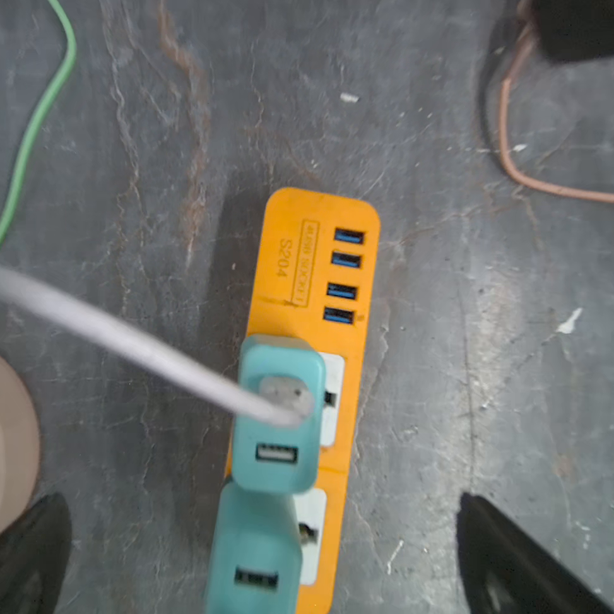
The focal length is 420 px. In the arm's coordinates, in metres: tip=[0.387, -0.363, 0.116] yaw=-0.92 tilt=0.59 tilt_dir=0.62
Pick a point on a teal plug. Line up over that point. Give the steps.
Teal plug: pixel (257, 546)
Going straight down, the gripper lands at: (257, 469)
Offset right in the picture ≈ 0.000 m
Offset up in the picture ≈ -0.020 m
Picture right, in the arm's axes = (cos(yaw), sin(yaw)) = (cos(-0.92), sin(-0.92)) = (0.606, -0.796)
Picture up, in the arm's axes = (-sin(yaw), cos(yaw)) = (0.796, 0.606)
Move = offset right * picture right + offset up * picture up = 0.000 * (0.606, -0.796) + (-0.020) * (0.796, 0.606) = (-0.016, -0.012) m
Goal = tip + move = (0.387, -0.363) + (-0.016, -0.012) = (0.371, -0.375) m
Distance to move = sqrt((-0.016)^2 + (-0.012)^2) = 0.02000 m
Lined up already (within 0.02 m)? 0.02000 >= 0.02, so no
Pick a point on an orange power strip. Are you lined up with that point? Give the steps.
Orange power strip: pixel (312, 293)
Going straight down, the gripper lands at: (257, 469)
Offset right in the picture ≈ 0.023 m
Offset up in the picture ≈ 0.052 m
Picture right, in the arm's axes = (cos(yaw), sin(yaw)) = (cos(-0.92), sin(-0.92)) = (0.606, -0.796)
Picture up, in the arm's axes = (-sin(yaw), cos(yaw)) = (0.796, 0.606)
Move = offset right * picture right + offset up * picture up = 0.023 * (0.606, -0.796) + 0.052 * (0.796, 0.606) = (0.055, 0.013) m
Goal = tip + move = (0.387, -0.363) + (0.055, 0.013) = (0.442, -0.350) m
Distance to move = sqrt(0.055^2 + 0.013^2) = 0.057 m
Lined up (within 0.02 m)? 0.057 >= 0.02, so no
